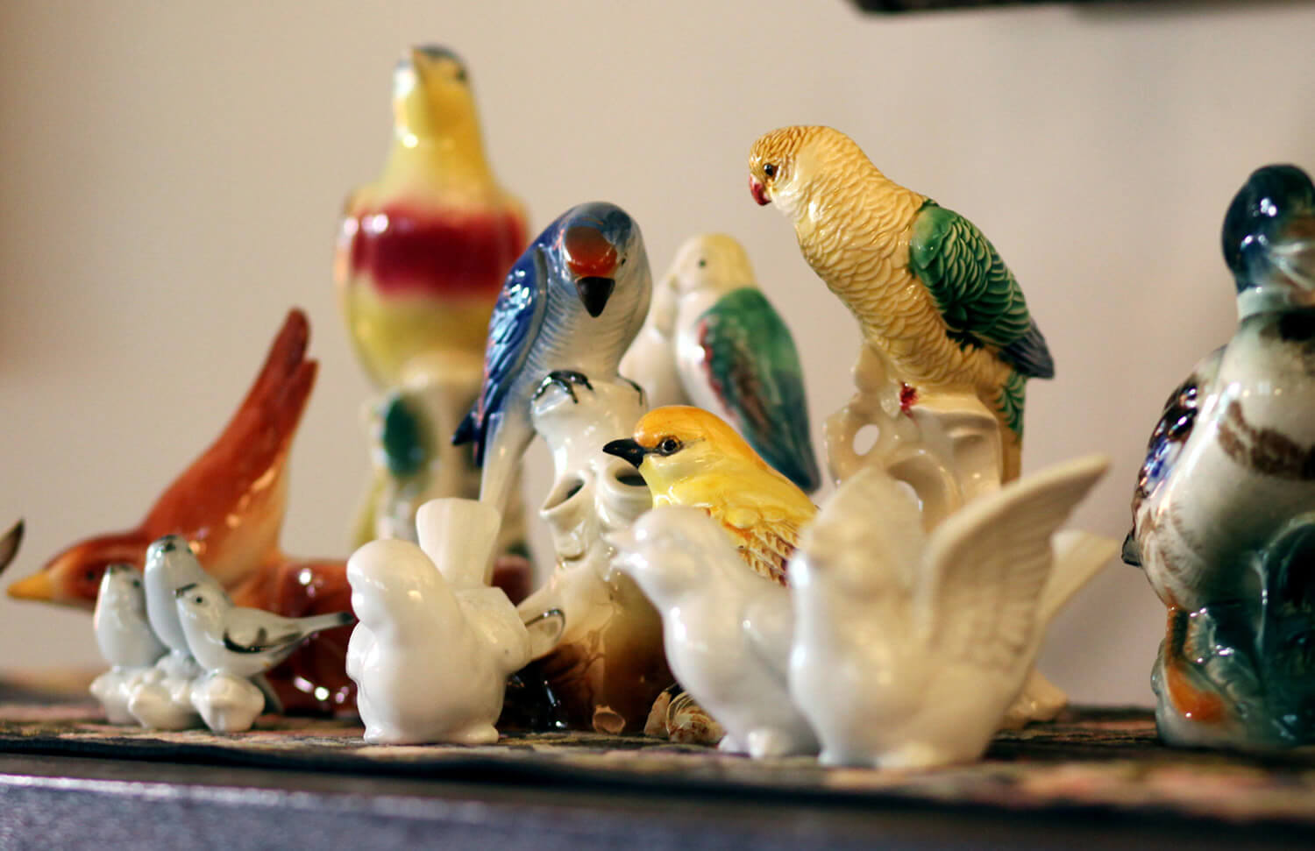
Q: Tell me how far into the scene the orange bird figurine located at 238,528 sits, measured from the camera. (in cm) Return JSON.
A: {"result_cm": 74.0}
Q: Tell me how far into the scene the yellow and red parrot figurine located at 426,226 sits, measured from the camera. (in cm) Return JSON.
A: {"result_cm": 78.8}
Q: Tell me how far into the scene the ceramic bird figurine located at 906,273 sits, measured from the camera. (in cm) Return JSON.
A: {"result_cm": 61.9}
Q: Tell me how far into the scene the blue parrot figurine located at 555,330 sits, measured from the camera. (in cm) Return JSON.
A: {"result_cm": 66.8}
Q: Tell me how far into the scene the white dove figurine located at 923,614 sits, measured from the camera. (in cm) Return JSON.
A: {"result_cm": 51.7}
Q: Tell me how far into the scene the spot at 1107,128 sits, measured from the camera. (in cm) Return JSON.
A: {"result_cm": 88.7}
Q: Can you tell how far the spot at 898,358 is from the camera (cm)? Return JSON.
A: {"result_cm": 63.5}
